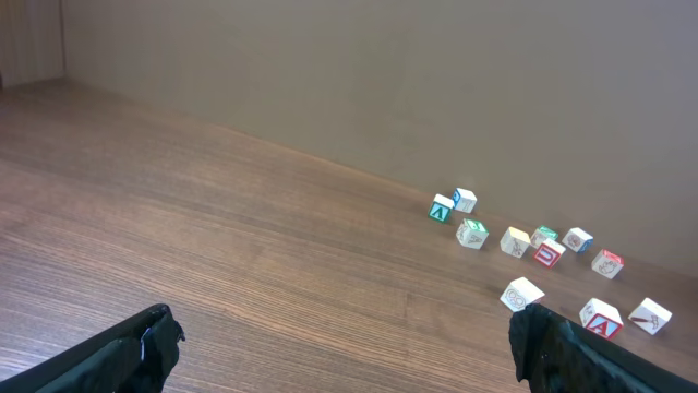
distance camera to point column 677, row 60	504 mm
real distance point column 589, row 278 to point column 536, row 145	224 mm
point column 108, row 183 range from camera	404 mm
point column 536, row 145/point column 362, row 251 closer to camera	Point column 362, row 251
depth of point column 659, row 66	509 mm
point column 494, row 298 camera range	427 mm
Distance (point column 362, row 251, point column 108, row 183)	306 mm
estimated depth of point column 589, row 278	540 mm
